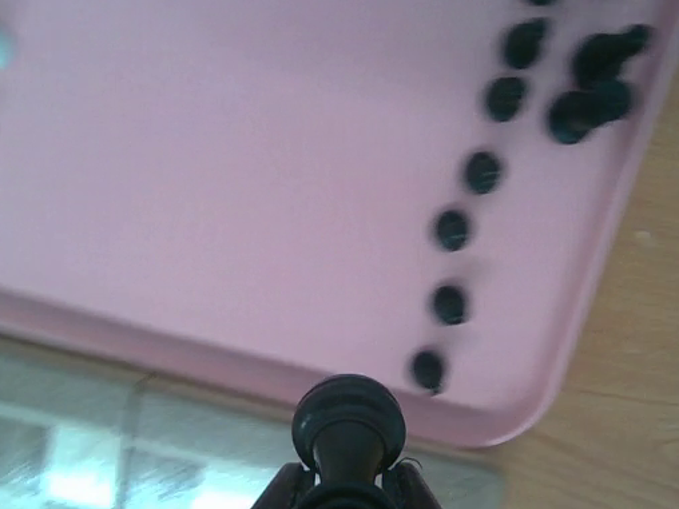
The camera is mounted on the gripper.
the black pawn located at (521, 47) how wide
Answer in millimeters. 13
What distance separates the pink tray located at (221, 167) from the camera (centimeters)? 20.2
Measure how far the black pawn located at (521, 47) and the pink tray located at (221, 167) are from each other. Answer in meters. 0.119
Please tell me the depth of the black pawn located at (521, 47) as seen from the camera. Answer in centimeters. 18.7
